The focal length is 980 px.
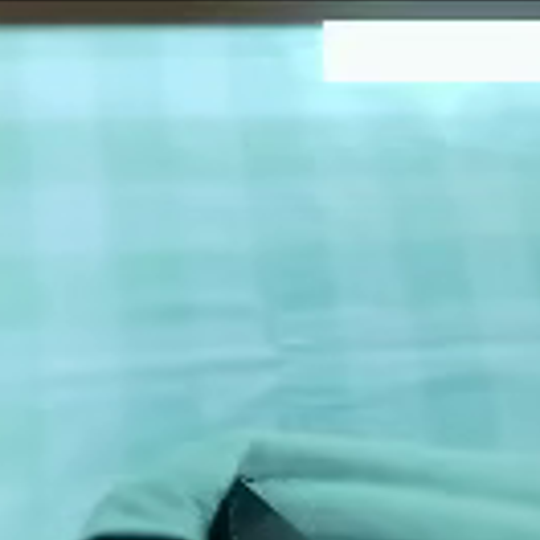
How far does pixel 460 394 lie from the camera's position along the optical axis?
51.7 centimetres

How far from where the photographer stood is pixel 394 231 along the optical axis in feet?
1.797

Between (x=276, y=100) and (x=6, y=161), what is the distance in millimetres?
154

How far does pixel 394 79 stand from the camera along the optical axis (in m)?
0.584

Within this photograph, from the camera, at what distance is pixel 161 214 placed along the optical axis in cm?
52.1

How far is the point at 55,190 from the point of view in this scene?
20.18 inches

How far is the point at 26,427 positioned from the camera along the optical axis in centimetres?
46.0

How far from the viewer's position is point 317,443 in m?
0.488

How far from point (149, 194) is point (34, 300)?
0.278 ft

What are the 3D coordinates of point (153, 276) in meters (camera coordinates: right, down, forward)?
(-0.060, 0.003, 0.507)

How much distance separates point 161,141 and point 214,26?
8.2cm

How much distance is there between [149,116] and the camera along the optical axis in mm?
540

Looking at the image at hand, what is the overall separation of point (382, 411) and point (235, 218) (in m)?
0.128

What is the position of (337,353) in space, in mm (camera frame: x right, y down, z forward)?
(35, 44, 512)

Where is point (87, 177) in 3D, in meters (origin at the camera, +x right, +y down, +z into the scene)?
(-0.096, -0.048, 0.519)

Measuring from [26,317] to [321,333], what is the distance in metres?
0.151

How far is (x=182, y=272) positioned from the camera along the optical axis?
512mm

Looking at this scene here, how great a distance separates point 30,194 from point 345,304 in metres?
0.174
